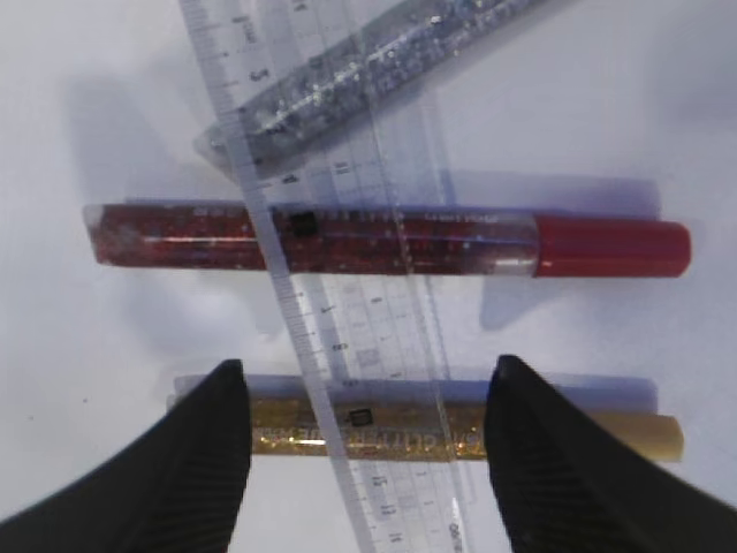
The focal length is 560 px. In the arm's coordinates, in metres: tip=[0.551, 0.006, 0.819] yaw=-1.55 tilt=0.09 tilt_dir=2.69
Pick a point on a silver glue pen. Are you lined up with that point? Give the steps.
Silver glue pen: pixel (379, 65)
Spot straight below the gripper: (367, 323)
Gap right in the image ≈ 0.002 m
Gap up in the image ≈ 0.061 m
Image right, in the arm's axes = (cos(yaw), sin(yaw)) = (cos(-1.55), sin(-1.55)) = (0.021, -1.000)
Image up, in the arm's axes = (-sin(yaw), cos(yaw)) = (1.000, 0.021)
Move = gap right × image right + gap up × image up = 0.002 × (0.021, -1.000) + 0.061 × (1.000, 0.021) = (0.061, -0.001) m
New position = tip + move = (0.551, 0.006) + (0.061, -0.001) = (0.612, 0.005) m
Distance to move = √(0.061² + (-0.001)²) = 0.061 m
Lined up (within 0.02 m)? 0.061 ≥ 0.02, so no
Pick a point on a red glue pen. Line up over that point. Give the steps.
Red glue pen: pixel (379, 240)
Spot straight below the gripper: (367, 323)
Gap right in the image ≈ 0.003 m
Gap up in the image ≈ 0.025 m
Image right, in the arm's axes = (cos(yaw), sin(yaw)) = (cos(-1.55), sin(-1.55)) = (0.021, -1.000)
Image up, in the arm's axes = (-sin(yaw), cos(yaw)) = (1.000, 0.021)
Move = gap right × image right + gap up × image up = 0.003 × (0.021, -1.000) + 0.025 × (1.000, 0.021) = (0.025, -0.002) m
New position = tip + move = (0.551, 0.006) + (0.025, -0.002) = (0.576, 0.004) m
Distance to move = √(0.025² + (-0.002)²) = 0.025 m
Lined up to begin with (within 0.02 m)? 0.025 ≥ 0.02, so no
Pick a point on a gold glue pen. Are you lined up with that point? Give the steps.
Gold glue pen: pixel (460, 433)
Spot straight below the gripper: (367, 323)
Gap right in the image ≈ 0.024 m
Gap up in the image ≈ -0.028 m
Image right, in the arm's axes = (cos(yaw), sin(yaw)) = (cos(-1.55), sin(-1.55)) = (0.021, -1.000)
Image up, in the arm's axes = (-sin(yaw), cos(yaw)) = (1.000, 0.021)
Move = gap right × image right + gap up × image up = 0.024 × (0.021, -1.000) + (-0.028) × (1.000, 0.021) = (-0.027, -0.025) m
New position = tip + move = (0.551, 0.006) + (-0.027, -0.025) = (0.524, -0.019) m
Distance to move = √((-0.027)² + (-0.025)²) = 0.037 m
Lined up (within 0.02 m)? 0.037 ≥ 0.02, so no
